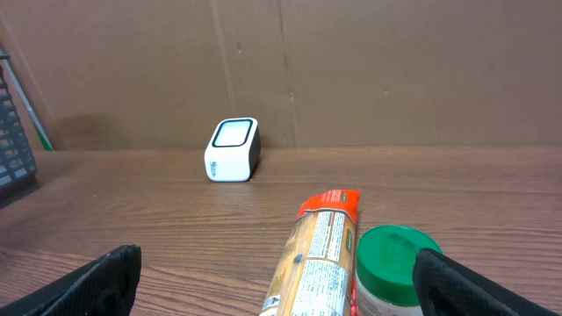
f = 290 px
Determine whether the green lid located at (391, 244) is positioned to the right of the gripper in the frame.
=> yes
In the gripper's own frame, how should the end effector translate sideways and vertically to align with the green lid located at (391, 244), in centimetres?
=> right 9.3 centimetres and down 9.4 centimetres
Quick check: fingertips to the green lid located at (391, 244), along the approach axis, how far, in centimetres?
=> 11.4 centimetres
